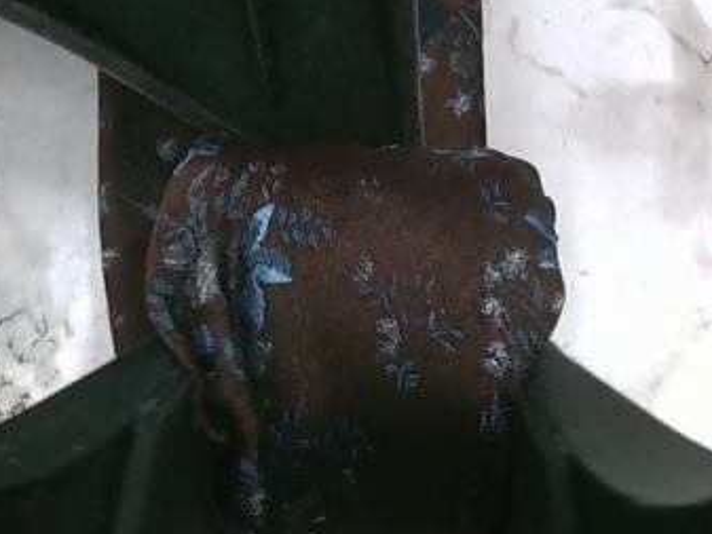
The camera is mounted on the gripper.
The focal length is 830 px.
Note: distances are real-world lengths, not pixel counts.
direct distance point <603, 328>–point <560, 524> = 0.099 m
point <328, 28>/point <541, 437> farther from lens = point <328, 28>
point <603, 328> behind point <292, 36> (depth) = 0.040 m
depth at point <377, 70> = 0.132 m
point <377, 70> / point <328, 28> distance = 0.011 m
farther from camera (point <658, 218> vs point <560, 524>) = point <658, 218>
